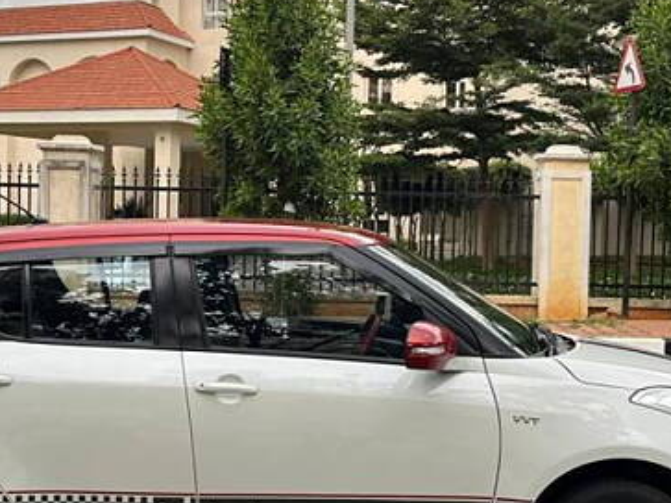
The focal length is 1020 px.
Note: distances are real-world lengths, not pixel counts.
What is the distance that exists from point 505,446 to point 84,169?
944 cm

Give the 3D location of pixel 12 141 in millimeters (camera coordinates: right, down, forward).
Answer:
(-12314, -4190, 38210)

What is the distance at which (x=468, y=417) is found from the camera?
159 inches

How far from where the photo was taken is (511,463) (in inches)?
159

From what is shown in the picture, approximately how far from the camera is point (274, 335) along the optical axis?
4.19 meters

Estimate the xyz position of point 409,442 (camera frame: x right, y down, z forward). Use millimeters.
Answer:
(290, 754, 4017)

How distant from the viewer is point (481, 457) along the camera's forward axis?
4.03 meters

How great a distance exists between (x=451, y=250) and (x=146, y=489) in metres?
9.37

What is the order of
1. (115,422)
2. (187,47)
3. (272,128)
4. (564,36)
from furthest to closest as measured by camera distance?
(187,47) > (564,36) > (272,128) > (115,422)

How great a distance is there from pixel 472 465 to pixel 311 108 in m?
7.58

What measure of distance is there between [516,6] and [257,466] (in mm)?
18602

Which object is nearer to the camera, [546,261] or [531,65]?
[546,261]

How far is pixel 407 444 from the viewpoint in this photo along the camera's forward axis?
4.02 meters

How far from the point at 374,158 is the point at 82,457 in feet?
56.4

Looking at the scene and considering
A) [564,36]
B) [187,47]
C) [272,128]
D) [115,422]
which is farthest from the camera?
[187,47]

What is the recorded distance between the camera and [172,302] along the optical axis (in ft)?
13.7

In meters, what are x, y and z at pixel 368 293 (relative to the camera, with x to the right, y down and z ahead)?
(0.14, 0.17, 4.26)

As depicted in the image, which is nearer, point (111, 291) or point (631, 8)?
point (111, 291)

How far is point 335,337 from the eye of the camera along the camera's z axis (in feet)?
13.8

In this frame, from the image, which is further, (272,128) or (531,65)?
(531,65)

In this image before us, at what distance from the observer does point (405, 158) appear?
22.0 metres

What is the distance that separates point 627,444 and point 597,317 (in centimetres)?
826

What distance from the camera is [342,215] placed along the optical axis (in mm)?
11703
